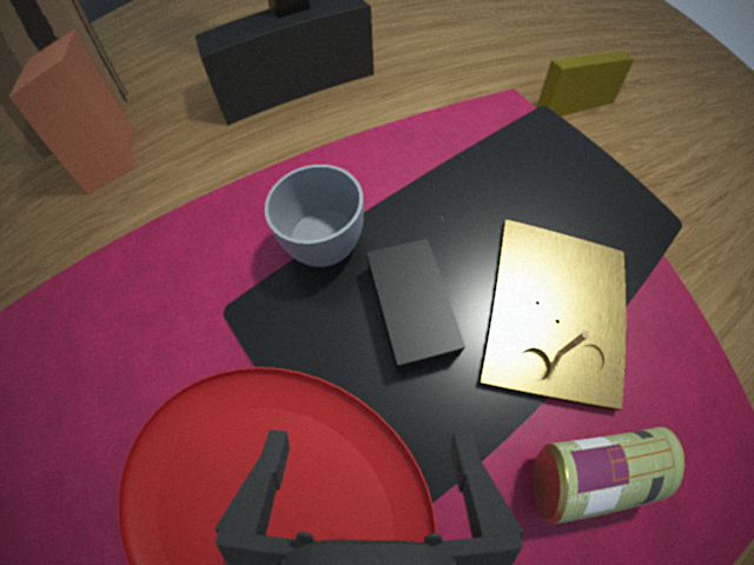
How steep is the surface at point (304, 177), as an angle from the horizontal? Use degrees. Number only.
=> 88
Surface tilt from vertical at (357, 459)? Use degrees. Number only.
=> 89
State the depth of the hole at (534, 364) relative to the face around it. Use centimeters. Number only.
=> 0.8
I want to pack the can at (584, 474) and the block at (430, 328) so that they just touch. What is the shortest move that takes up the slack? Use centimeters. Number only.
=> 10.6
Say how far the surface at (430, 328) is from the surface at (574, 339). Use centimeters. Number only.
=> 12.1
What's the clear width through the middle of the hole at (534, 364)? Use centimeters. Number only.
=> 3.2
